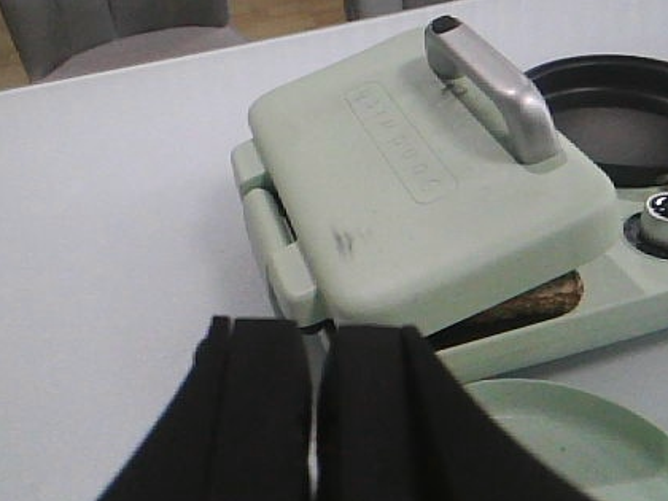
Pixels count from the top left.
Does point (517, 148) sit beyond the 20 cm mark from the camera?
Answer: Yes.
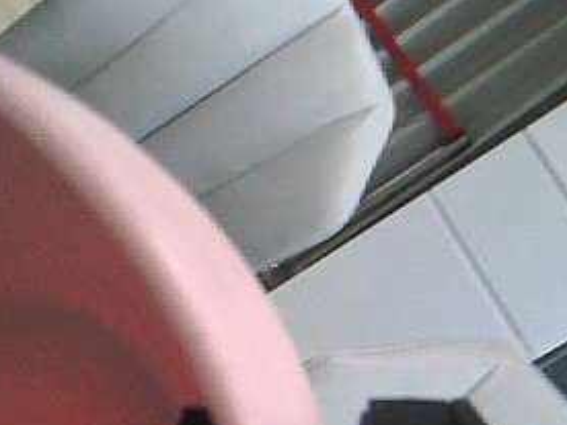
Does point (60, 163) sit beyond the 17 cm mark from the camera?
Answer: No.
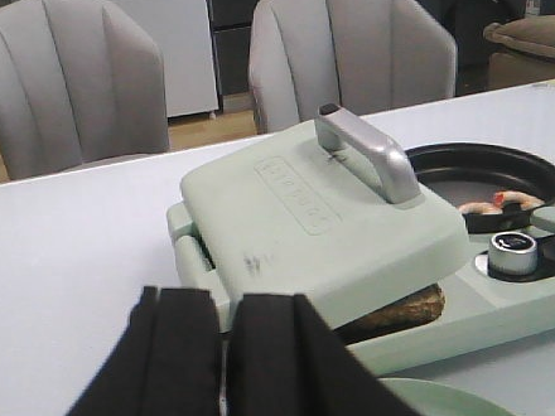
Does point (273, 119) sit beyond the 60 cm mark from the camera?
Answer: Yes.
